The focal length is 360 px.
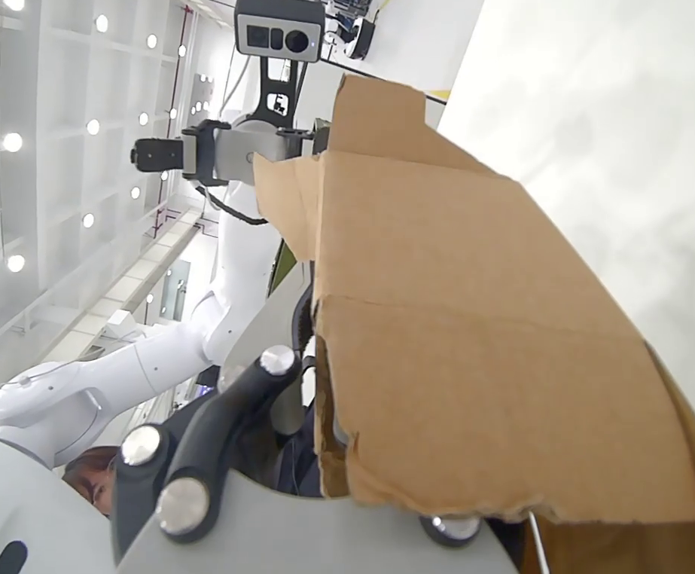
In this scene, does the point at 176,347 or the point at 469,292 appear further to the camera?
the point at 176,347

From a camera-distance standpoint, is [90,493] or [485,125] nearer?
[485,125]

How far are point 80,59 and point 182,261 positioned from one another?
3.32 meters

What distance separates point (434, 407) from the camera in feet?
0.21

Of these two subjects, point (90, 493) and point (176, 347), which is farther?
point (90, 493)

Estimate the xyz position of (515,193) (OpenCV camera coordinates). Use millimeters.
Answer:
(58, -33, 122)

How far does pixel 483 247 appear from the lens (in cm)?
9.8

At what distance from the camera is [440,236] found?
9.8 centimetres

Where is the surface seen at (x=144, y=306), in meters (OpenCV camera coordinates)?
(-3.482, 0.312, 5.935)

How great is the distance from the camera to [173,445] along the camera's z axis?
7.5 centimetres

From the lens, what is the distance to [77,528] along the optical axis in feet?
1.18

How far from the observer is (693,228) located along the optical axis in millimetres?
198

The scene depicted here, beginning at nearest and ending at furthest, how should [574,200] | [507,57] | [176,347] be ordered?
[574,200] < [507,57] < [176,347]

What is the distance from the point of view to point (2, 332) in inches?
163.37

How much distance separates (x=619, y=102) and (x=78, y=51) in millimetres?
6146

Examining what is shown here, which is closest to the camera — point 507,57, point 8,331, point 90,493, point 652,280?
point 652,280

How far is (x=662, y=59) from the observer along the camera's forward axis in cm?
21.9

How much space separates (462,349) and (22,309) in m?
6.22

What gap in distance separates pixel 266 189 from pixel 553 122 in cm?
29.8

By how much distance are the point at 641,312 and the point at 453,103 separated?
424 millimetres

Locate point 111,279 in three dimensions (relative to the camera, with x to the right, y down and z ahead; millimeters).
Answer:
(-4125, -130, 5960)

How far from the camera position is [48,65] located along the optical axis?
12.289 ft

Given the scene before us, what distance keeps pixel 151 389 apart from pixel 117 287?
655.4 centimetres
